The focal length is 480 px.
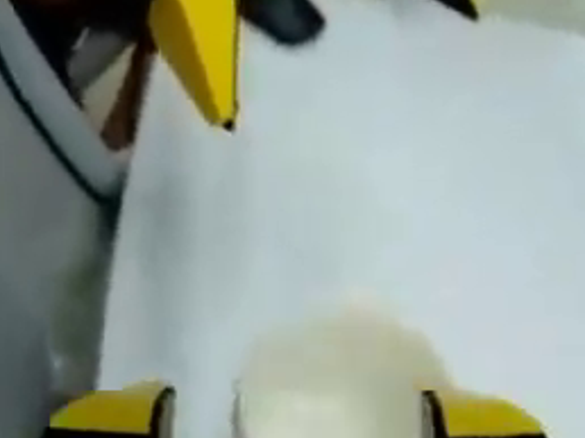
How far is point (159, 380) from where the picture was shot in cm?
24.0

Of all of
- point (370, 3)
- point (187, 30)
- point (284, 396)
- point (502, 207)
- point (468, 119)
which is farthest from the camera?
point (370, 3)

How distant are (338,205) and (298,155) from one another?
5.1 centimetres

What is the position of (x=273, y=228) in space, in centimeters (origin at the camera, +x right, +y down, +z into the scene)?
(-1.2, 0.6, 31.0)

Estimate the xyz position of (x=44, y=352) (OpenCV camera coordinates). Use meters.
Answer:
(-0.134, 0.075, 0.230)

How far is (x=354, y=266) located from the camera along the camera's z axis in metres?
0.301

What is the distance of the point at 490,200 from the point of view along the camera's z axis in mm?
353

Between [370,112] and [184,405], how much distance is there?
272 millimetres

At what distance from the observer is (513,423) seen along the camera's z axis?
91 mm

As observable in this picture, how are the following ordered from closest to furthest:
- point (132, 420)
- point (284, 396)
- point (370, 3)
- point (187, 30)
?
point (132, 420), point (187, 30), point (284, 396), point (370, 3)

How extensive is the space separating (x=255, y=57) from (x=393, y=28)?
0.170 metres

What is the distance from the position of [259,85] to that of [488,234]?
0.718 ft

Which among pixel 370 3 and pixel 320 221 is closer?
pixel 320 221

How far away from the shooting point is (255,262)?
0.293m

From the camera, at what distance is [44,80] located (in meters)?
0.243

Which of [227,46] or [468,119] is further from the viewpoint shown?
[468,119]

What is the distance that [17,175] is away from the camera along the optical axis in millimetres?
225

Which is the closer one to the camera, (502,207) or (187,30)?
(187,30)

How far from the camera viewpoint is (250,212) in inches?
12.35

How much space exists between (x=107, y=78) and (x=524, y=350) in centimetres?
88.7

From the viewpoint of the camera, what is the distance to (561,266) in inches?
12.82

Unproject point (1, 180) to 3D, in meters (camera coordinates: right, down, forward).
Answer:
(-0.149, -0.017, 0.214)

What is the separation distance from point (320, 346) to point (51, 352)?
0.532 feet
